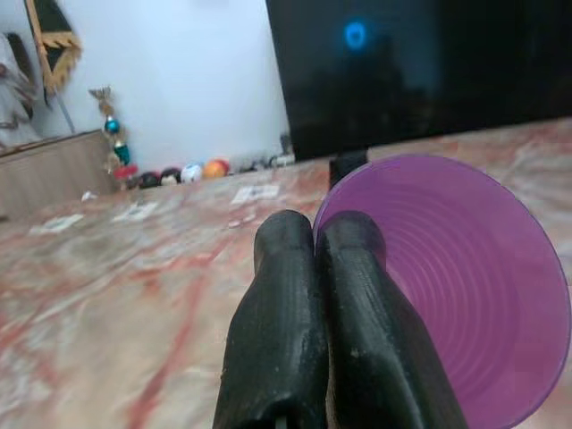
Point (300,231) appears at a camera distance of 0.095 meters.
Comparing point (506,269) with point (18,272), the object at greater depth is point (18,272).
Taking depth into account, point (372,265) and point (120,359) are 0.354 meters apart.
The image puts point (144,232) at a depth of 0.684 meters.
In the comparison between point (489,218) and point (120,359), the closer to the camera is point (489,218).
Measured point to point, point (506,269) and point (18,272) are 0.742 meters apart.
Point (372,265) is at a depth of 0.075 meters.
